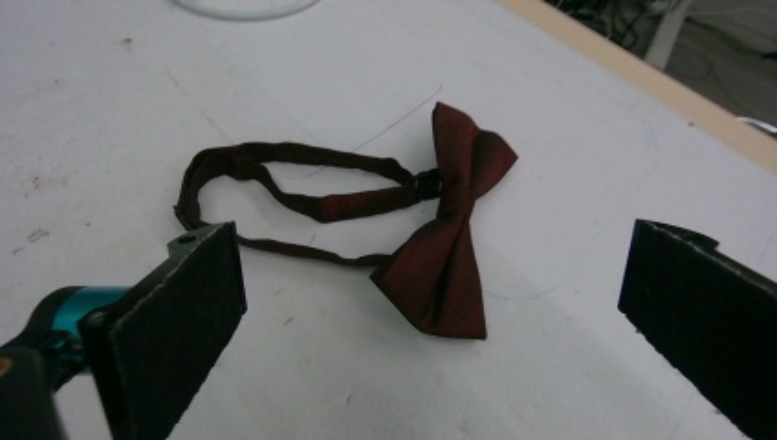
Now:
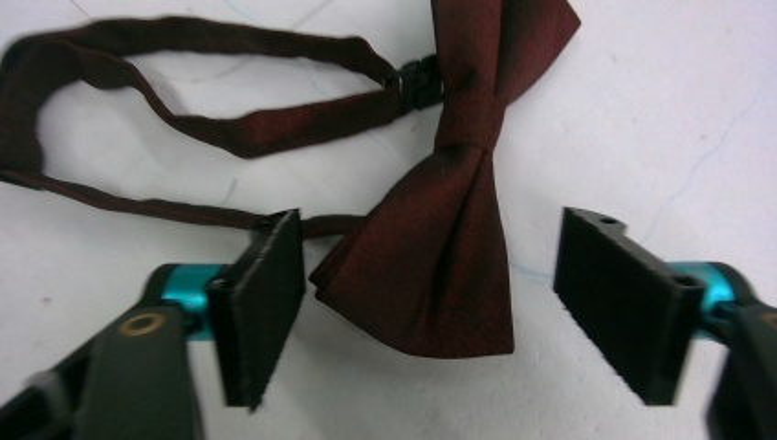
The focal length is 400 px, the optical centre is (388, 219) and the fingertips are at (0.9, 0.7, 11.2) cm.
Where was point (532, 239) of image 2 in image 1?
[496, 276]
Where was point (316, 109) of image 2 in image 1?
[367, 195]
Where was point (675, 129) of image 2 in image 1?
[578, 217]
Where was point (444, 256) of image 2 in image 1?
[444, 274]
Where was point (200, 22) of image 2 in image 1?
[302, 146]
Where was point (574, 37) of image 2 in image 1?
[515, 164]
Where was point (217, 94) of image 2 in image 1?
[305, 186]
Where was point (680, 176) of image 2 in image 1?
[584, 244]
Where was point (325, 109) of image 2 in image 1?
[372, 195]
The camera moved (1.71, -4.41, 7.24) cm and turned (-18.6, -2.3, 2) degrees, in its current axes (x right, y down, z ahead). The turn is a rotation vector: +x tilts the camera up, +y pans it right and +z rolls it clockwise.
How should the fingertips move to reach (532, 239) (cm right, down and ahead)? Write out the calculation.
Match in image 1: (496, 276)
Lens distortion: small
With the camera's turn undone = (496, 276) rotated by (18.6, 2.3, -2) degrees = (514, 141)
Disparity in y = 141 - 239 = -98 px
Pixels from centre = 141 - 219 = -78 px
Depth = (focal length × move down - pixels from centre × move ahead) / disparity = (400 × (-4.41) - (-78) × 7.24) / (-98) = (-1764 - (-564.72)) / (-98) = -1199.28 / (-98) = 12.2 cm
Right of the camera = (x - centre x) × depth / focal length = (532 - 388) × 12.2 / 400 = 4.4 cm
Down from the camera = (y - centre y) × depth / focal length = (239 - 219) × 12.2 / 400 = 0.6 cm
Offset = (right, down, depth) - fingertips = (4.4, 0.6, 12.2) - (0.9, 0.7, 11.2) = (3.5, -0.1, 1.0) cm
Would the fingertips close on that exact spot? maybe
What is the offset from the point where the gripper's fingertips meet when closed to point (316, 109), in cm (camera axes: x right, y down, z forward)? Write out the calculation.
Match in image 1: (367, 195)
Lens distortion: small
With the camera's turn undone = (367, 195) rotated by (18.6, 2.3, -2) degrees = (379, 58)
Disparity in x = 379 - 316 = 63 px
Pixels from centre = 379 - 388 = -9 px
Depth = (focal length × move right - pixels from centre × move ahead) / disparity = (400 × 1.71 - (-9) × 7.24) / 63 = (684 - (-65.16)) / 63 = 749.16 / 63 = 11.9 cm
Right of the camera = (x - centre x) × depth / focal length = (316 - 388) × 11.9 / 400 = -2.1 cm
Down from the camera = (y - centre y) × depth / focal length = (109 - 219) × 11.9 / 400 = -3.3 cm
Offset = (right, down, depth) - fingertips = (-2.1, -3.3, 11.9) - (0.9, 0.7, 11.2) = (-3.0, -4.0, 0.7) cm
Would the fingertips close on that exact spot? no
